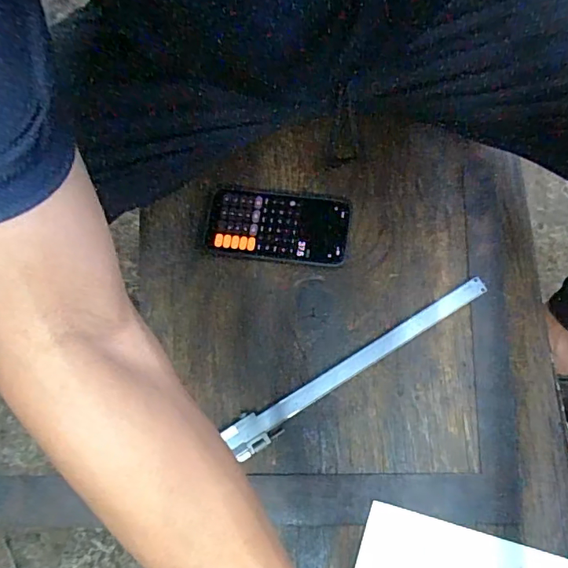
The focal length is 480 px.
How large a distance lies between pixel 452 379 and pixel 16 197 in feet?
1.465

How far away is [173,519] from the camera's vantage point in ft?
0.755

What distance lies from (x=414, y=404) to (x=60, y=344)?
38.8 cm

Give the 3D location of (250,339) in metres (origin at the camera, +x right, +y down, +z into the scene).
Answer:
(-0.036, 0.066, 0.557)

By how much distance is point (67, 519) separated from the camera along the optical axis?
0.518m

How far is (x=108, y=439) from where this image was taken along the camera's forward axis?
220mm

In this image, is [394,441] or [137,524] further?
[394,441]

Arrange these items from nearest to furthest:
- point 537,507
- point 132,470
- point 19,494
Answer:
1. point 132,470
2. point 537,507
3. point 19,494

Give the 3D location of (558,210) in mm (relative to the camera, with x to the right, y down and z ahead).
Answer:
(500, -133, 835)

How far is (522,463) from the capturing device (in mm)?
477

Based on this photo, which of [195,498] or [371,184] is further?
[371,184]

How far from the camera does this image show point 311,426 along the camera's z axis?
20.22 inches

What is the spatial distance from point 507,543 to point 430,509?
0.288ft

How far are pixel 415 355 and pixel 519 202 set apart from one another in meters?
0.223

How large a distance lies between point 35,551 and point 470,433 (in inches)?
30.31

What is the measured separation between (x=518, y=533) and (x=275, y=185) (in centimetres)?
47.4

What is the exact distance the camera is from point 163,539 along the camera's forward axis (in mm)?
231

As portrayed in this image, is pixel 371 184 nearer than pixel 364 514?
No

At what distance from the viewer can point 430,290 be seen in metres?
0.541

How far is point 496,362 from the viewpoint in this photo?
507 millimetres

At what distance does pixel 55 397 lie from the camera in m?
0.218

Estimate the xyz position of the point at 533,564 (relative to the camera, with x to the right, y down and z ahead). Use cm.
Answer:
(25.8, 29.0, 44.3)

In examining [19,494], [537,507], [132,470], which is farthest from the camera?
[19,494]
